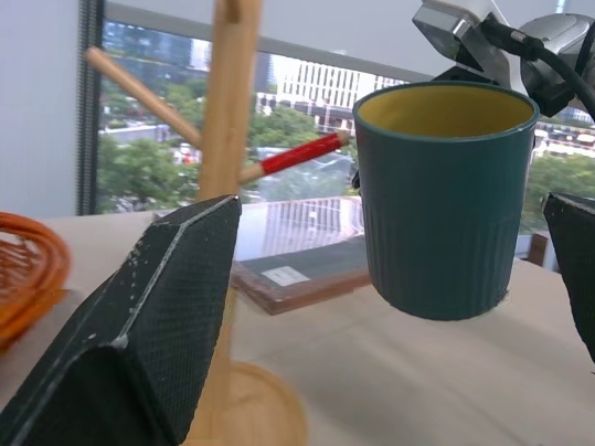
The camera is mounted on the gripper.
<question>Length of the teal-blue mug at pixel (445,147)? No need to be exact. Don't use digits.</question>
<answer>Four inches.</answer>
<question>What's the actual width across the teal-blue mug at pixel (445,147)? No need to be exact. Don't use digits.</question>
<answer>Three inches.</answer>
